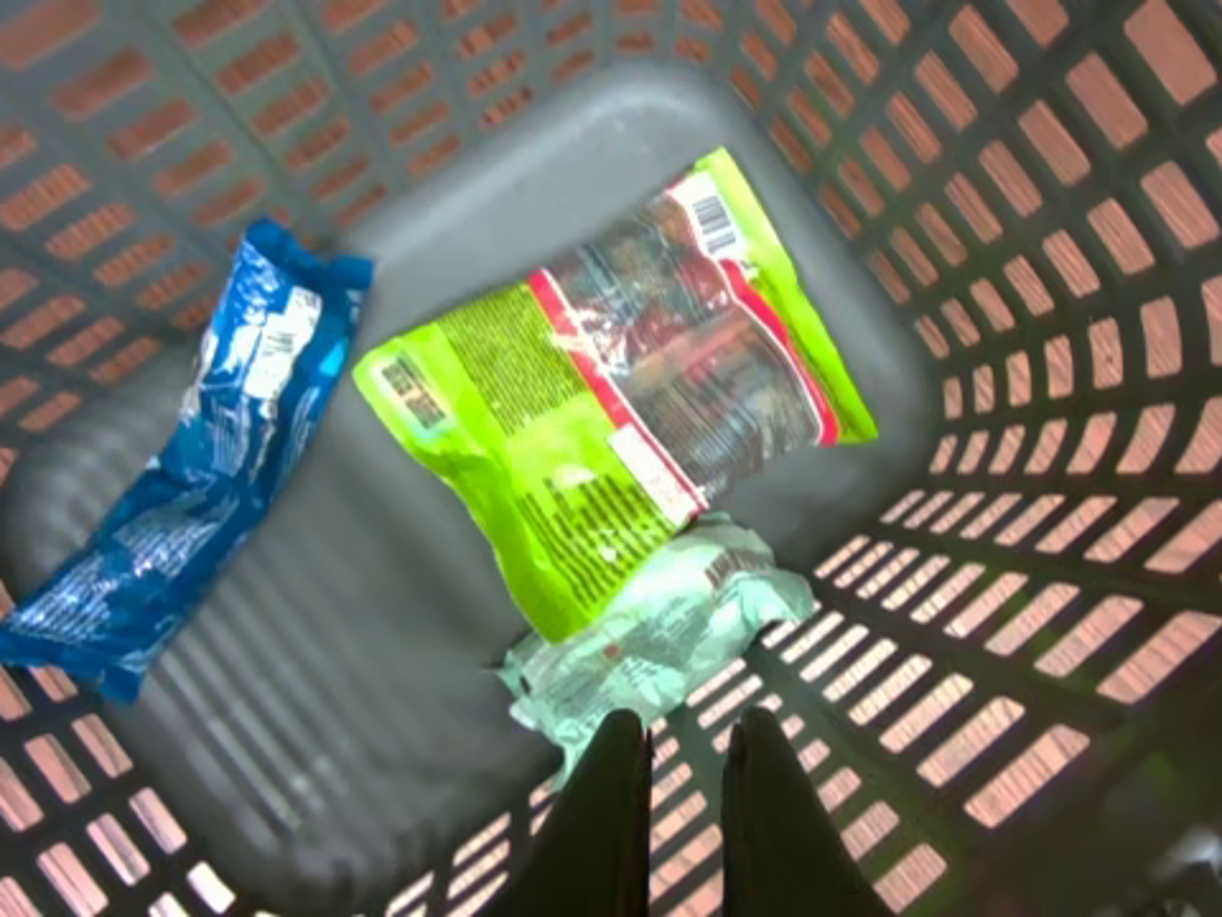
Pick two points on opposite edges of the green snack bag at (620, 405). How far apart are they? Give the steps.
Real size: about 16.0 cm
Opposite edges: (462, 498), (803, 299)
Size in pixels = sqrt((803 - 462)^2 + (498 - 299)^2) = 395 px
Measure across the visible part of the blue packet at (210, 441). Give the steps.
Real size: about 18.2 cm
Opposite edges: (61, 669), (330, 260)
Size in pixels = sqrt((330 - 61)^2 + (669 - 260)^2) = 490 px
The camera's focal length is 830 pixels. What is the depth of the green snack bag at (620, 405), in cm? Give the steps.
Distance = focal length * real size / size in pixels = 830 * 16.0 / 395 = 33.6 cm
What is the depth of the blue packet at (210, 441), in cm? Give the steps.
Distance = focal length * real size / size in pixels = 830 * 18.2 / 490 = 30.8 cm
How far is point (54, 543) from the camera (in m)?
0.328
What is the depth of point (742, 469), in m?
0.341
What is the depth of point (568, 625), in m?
0.315
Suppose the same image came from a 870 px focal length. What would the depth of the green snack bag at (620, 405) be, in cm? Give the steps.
Distance = focal length * real size / size in pixels = 870 * 16.0 / 395 = 35.2 cm
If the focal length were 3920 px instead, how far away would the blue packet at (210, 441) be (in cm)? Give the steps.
Distance = focal length * real size / size in pixels = 3920 * 18.2 / 490 = 145.6 cm
